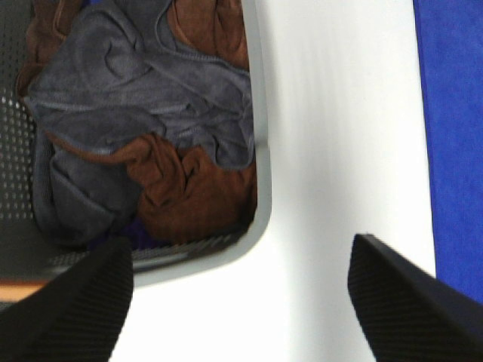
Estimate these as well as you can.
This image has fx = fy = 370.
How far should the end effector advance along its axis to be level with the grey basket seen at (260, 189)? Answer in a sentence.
That'd be 0.125 m.
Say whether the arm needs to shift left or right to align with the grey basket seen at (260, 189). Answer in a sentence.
That's right.
